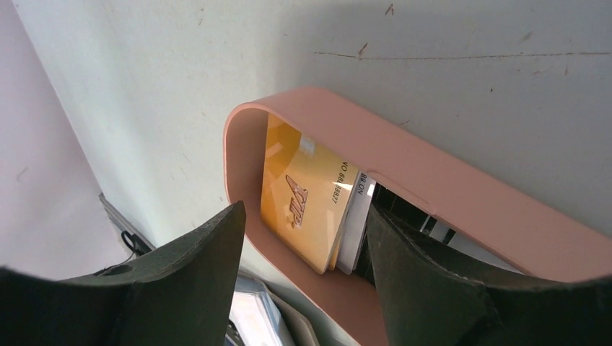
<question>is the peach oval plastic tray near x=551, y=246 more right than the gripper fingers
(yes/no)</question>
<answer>yes</answer>
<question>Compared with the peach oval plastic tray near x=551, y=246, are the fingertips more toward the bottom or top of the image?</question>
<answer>top</answer>
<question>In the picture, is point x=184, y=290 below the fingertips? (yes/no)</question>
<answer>yes</answer>
